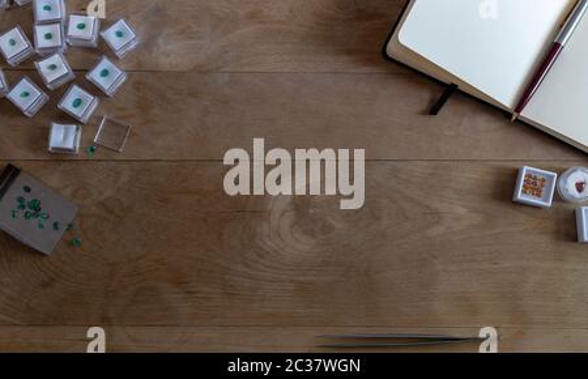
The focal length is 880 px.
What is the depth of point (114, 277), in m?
0.83
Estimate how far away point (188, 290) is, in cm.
83.0
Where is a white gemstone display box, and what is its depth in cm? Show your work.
Position in the image: (535, 187)
Edges: (515, 191), (555, 183)
Span in the image = √((555 − 515)² + (191 − 183)²) = 41 px
Real span ≈ 3.9 cm
Depth = focal length × real span ÷ span in the image = 880 × 3.9 ÷ 41 = 83.7 cm
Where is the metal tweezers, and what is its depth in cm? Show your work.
Position in the image: (393, 340)
Edges: (318, 345), (485, 339)
Span in the image = √((485 − 318)² + (345 − 339)²) = 167 px
Real span ≈ 15.8 cm
Depth = focal length × real span ÷ span in the image = 880 × 15.8 ÷ 167 = 83.3 cm
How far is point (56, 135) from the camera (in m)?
0.83
